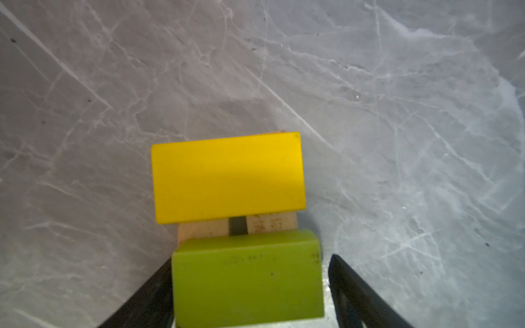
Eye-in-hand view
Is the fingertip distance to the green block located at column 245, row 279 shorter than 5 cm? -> Yes
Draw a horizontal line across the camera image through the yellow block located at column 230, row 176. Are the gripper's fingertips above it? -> No
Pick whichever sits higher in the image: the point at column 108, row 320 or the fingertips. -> The fingertips
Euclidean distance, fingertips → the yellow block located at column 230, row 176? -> Approx. 0.050 m
